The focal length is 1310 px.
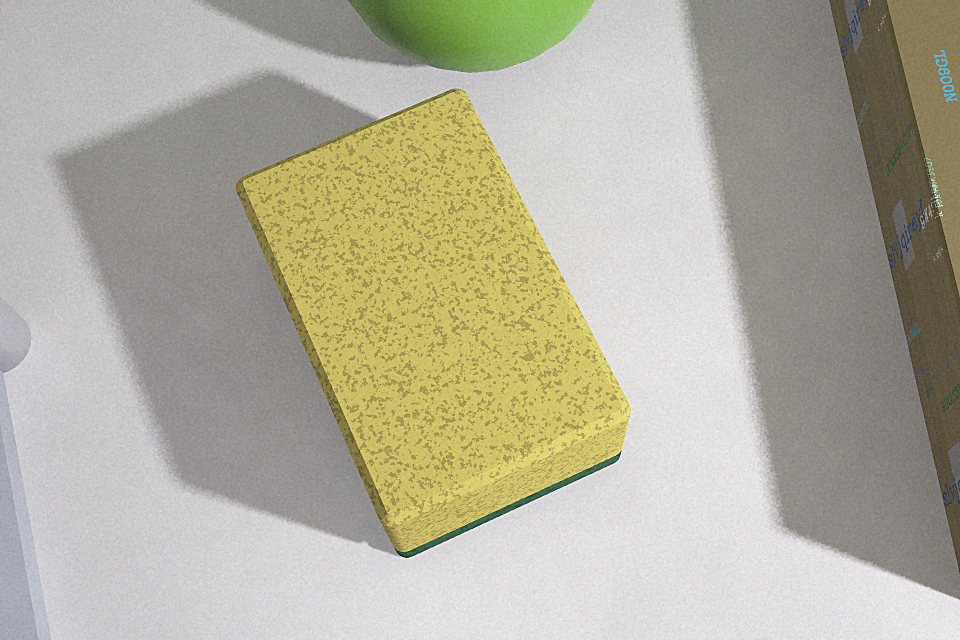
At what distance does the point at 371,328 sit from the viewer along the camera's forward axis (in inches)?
10.71

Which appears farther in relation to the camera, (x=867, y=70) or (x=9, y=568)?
(x=867, y=70)

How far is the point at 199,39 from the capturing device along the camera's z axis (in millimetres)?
342

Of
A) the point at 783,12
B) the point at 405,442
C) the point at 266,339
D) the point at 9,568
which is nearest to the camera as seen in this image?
the point at 405,442

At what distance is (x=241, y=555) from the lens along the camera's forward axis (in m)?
0.294

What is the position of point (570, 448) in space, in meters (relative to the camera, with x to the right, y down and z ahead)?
(0.018, 0.026, 0.266)

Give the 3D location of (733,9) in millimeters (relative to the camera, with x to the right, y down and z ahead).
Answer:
(65, -80, 338)

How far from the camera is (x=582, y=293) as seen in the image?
0.312 metres

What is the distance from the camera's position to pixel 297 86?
33.6cm

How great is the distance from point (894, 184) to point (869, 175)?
0.061 ft

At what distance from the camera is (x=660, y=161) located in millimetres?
324

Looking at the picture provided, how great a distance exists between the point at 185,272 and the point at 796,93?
158 mm

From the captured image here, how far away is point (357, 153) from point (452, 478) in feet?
0.248

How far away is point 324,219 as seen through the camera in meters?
0.281

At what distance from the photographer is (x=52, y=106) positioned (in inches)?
13.24

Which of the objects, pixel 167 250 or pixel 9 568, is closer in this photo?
pixel 9 568

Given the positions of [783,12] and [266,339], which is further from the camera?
[783,12]

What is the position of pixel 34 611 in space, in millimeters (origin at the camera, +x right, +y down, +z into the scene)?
(-96, 63, 283)

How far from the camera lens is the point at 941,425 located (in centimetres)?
28.7

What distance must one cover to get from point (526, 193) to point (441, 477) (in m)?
0.090

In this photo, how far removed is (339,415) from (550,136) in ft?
0.329

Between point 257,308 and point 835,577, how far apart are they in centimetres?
14.6

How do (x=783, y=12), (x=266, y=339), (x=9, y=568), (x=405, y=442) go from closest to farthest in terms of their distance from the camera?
(x=405, y=442)
(x=9, y=568)
(x=266, y=339)
(x=783, y=12)
